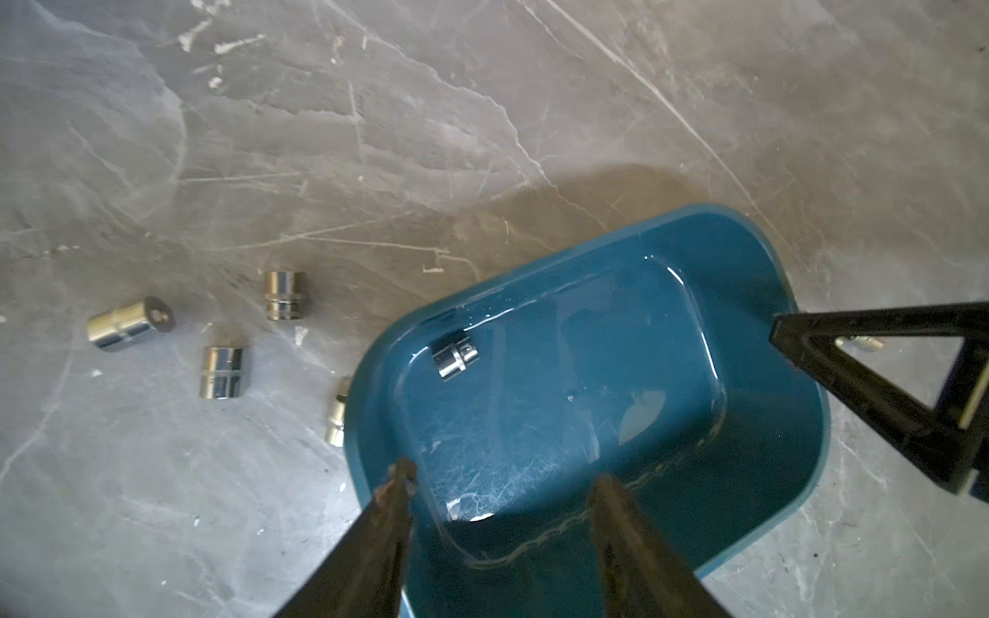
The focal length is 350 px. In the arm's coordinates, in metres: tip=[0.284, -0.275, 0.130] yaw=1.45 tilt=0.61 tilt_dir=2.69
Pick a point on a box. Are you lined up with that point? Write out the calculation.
Box: at (557, 381)
Spot straight below the gripper: (452, 409)
Gap right in the picture: about 0.068 m
Gap up in the picture: about 0.013 m
Picture right, in the arm's axes = (cos(yaw), sin(yaw)) = (cos(1.45), sin(1.45)) = (0.121, 0.993)
Picture up, in the arm's axes = (-sin(yaw), cos(yaw)) = (-0.993, 0.121)
Move = gap right * picture right + gap up * picture up = 0.068 * (0.121, 0.993) + 0.013 * (-0.993, 0.121) = (-0.005, 0.069) m
Goal = tip + move = (0.284, -0.275) + (-0.005, 0.069) = (0.279, -0.206) m
Distance to move = sqrt((-0.005)^2 + 0.069^2) = 0.069 m
Lined up (within 0.02 m)? 0.069 >= 0.02, so no
